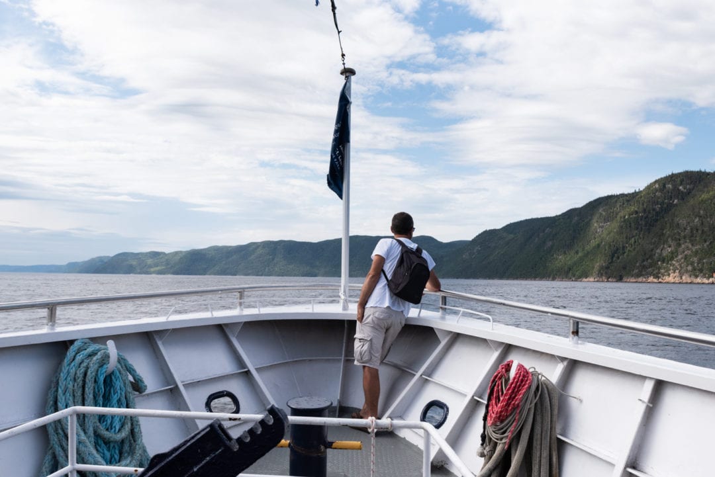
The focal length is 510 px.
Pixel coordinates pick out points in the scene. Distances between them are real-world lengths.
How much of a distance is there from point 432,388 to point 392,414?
1.60ft

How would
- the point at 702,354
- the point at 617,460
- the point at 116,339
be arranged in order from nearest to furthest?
1. the point at 617,460
2. the point at 116,339
3. the point at 702,354

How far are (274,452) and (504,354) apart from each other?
2221 mm

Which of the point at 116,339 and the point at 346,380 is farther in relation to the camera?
the point at 346,380

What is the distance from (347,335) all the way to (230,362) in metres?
1.39

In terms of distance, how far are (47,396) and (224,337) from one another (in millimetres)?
1749

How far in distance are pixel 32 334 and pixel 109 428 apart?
3.06 feet

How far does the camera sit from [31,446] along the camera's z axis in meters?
3.62

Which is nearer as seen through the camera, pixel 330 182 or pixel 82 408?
pixel 82 408

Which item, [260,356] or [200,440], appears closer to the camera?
[200,440]

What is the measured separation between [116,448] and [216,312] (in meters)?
1.91

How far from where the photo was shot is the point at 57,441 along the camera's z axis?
361 centimetres

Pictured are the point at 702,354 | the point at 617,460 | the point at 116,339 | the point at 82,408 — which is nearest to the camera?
the point at 82,408

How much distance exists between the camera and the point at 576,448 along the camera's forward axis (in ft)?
11.0

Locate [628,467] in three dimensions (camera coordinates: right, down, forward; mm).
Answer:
(1580, 1335, 2961)

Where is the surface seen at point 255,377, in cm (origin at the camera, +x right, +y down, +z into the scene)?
(-102, 139, 509)

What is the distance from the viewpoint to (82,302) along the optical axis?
13.8 ft

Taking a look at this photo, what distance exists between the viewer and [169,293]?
4961 mm

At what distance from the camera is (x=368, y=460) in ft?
14.7

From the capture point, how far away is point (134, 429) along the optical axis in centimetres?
389

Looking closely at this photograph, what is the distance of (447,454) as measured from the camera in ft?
5.98

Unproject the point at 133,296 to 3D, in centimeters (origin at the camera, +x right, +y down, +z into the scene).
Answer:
(-202, 53, 458)

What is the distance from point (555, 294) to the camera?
7650cm
